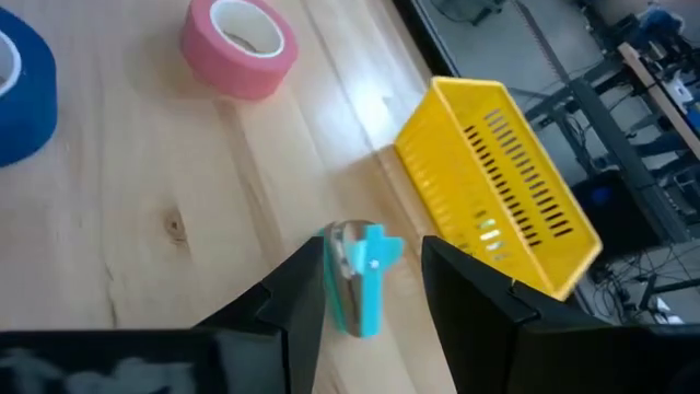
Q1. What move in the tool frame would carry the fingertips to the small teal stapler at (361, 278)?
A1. left: 0.5 centimeters; down: 3.4 centimeters; forward: 4.0 centimeters

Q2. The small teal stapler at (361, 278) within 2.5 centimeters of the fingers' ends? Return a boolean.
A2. false

